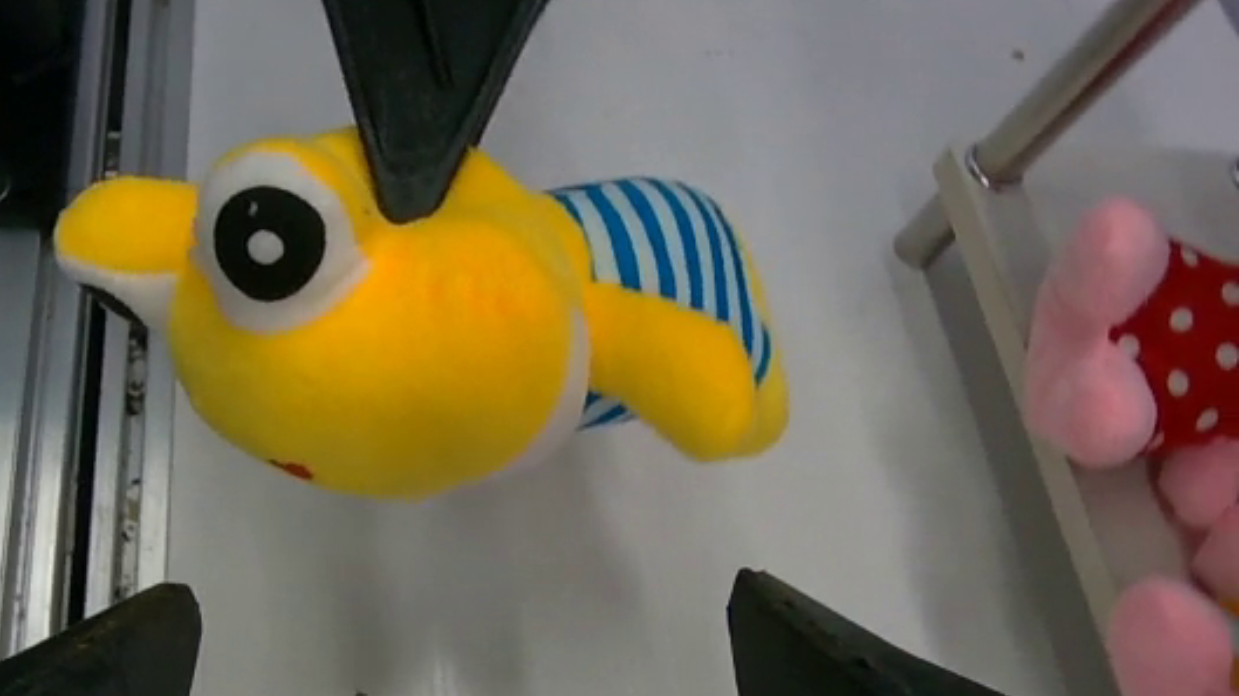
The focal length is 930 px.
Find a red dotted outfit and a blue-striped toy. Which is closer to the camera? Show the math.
Red dotted outfit: pixel (1179, 336), depth ~ 33.5 cm
Blue-striped toy: pixel (387, 359), depth ~ 20.1 cm
Comparison: 20.1 < 33.5
Closer: blue-striped toy
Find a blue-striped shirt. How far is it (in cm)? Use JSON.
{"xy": [659, 235], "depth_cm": 24.9}
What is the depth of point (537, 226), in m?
0.227
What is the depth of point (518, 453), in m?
0.223
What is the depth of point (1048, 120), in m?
0.405
